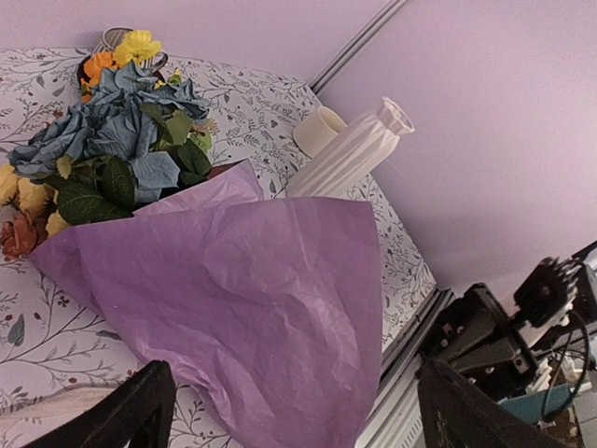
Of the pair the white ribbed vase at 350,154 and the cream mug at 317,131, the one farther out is the cream mug.
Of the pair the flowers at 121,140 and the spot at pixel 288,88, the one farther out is the spot at pixel 288,88.
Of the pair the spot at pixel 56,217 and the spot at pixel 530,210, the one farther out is the spot at pixel 530,210.
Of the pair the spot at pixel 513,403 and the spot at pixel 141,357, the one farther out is the spot at pixel 513,403.
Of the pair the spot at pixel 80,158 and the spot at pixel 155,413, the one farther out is the spot at pixel 80,158.
